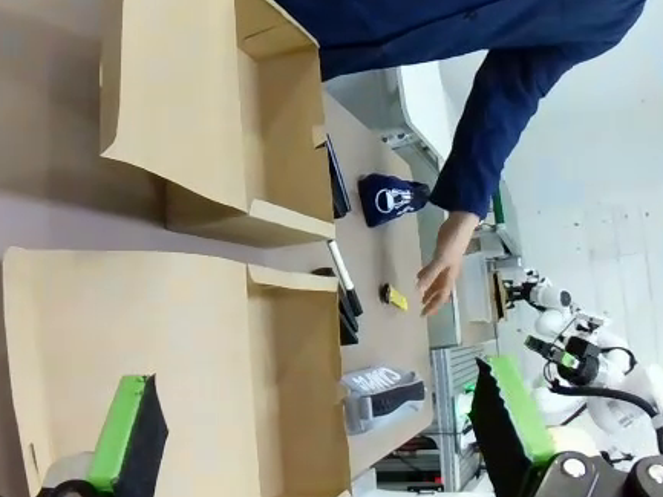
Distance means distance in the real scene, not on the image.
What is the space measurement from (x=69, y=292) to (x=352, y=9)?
58.7cm

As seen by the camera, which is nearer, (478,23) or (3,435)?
(3,435)

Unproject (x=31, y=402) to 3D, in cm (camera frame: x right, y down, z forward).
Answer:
(-15.6, 8.2, 25.4)

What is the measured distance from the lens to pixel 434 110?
1723 millimetres

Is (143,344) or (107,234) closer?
(143,344)

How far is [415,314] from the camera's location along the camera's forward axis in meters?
1.138

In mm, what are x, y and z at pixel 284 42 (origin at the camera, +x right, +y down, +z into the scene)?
(-53, -241, 616)

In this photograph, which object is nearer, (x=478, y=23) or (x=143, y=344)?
(x=143, y=344)

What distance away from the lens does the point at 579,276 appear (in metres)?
3.358

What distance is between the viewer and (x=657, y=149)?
10.518 ft

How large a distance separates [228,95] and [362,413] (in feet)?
1.451

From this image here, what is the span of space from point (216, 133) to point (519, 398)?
33.2 centimetres

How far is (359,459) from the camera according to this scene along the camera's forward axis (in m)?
0.788

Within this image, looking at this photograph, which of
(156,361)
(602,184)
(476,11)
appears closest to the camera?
(156,361)

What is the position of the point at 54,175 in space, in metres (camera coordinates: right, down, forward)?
(-0.199, -0.053, 0.363)

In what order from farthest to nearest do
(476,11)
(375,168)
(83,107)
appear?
1. (375,168)
2. (476,11)
3. (83,107)

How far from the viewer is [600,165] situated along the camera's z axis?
11.029 ft

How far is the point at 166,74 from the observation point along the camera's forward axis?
0.330 meters

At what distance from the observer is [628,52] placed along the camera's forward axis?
2.720m

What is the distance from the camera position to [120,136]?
0.272 meters

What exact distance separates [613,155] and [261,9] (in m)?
3.413

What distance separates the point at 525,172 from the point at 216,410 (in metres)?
3.545

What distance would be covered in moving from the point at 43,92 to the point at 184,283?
178 mm
